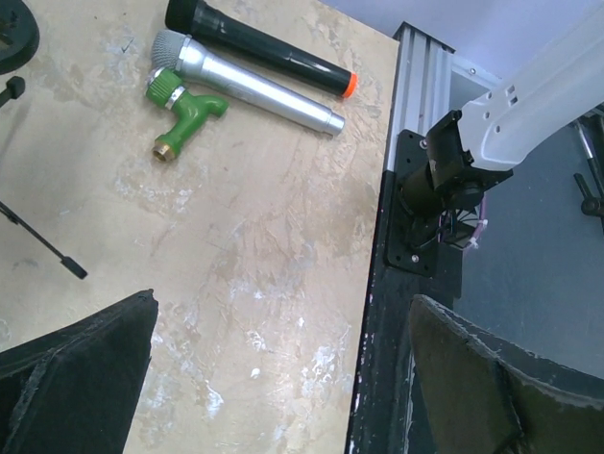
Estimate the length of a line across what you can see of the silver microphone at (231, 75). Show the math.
Actual size ≈ 23.2 cm
Endpoints: (154, 44), (344, 121)
Size in the image = √((344 − 154)² + (121 − 44)²) = 205 px
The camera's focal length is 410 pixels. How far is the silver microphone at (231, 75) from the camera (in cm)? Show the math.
Distance = focal length × actual size / size in the image = 410 × 23.2 / 205 = 46.4 cm
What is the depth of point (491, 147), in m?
0.381
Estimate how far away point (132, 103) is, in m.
0.446
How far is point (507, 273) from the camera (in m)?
0.562
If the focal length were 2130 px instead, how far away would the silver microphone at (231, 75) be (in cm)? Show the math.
Distance = focal length × actual size / size in the image = 2130 × 23.2 / 205 = 241.1 cm
